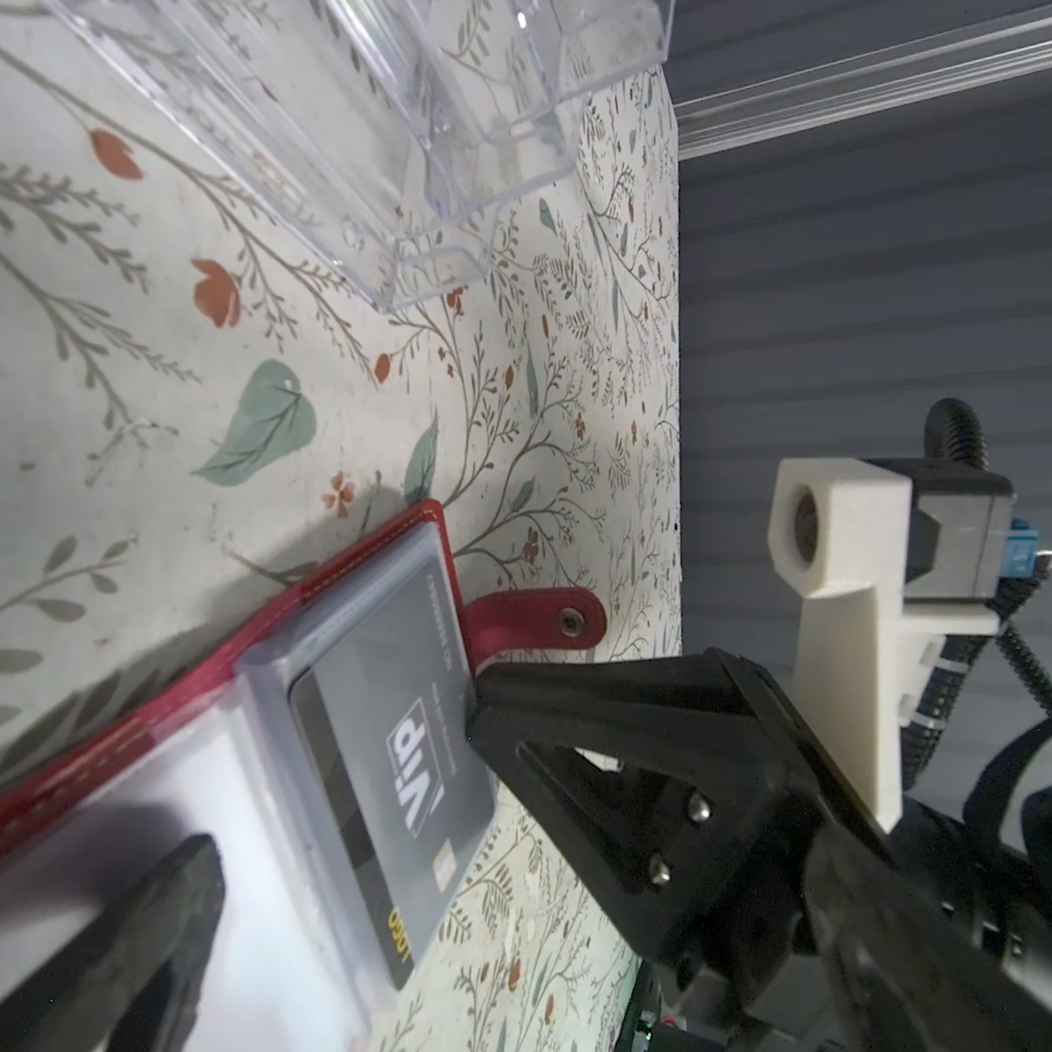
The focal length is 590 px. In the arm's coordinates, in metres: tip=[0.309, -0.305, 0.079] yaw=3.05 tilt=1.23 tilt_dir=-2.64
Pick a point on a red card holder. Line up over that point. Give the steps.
Red card holder: at (543, 619)
Spot straight below the gripper: (297, 818)
Offset right in the image ≈ 0.090 m
Offset up in the image ≈ 0.030 m
Image right, in the arm's axes = (cos(yaw), sin(yaw)) = (cos(3.05), sin(3.05)) = (-0.996, 0.091)
Image up, in the arm's axes = (-sin(yaw), cos(yaw)) = (-0.091, -0.996)
Move = offset right * image right + offset up * image up = 0.090 * (-0.996, 0.091) + 0.030 * (-0.091, -0.996) = (-0.092, -0.022) m
Target = tip + move = (0.309, -0.305) + (-0.092, -0.022) = (0.217, -0.327) m
Length of the move = sqrt((-0.092)^2 + (-0.022)^2) = 0.095 m
Lined up to begin with (within 0.02 m)? 0.095 >= 0.02, so no
